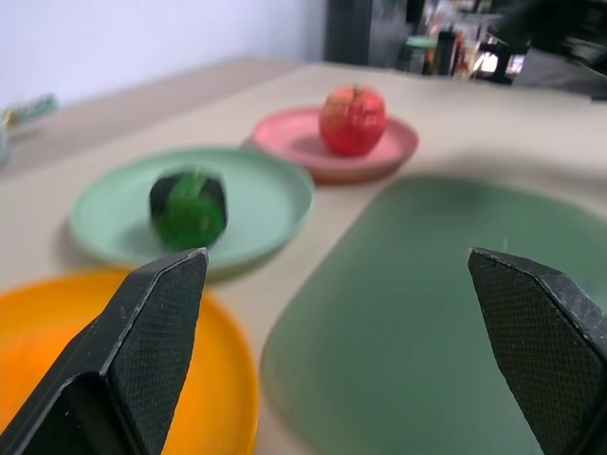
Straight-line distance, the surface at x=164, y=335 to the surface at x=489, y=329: 0.076 m.
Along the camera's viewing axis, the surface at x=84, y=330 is 0.065 m out.
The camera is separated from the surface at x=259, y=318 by 0.226 m.
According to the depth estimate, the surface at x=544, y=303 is 0.070 m from the camera.
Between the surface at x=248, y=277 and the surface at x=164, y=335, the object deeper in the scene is the surface at x=248, y=277.
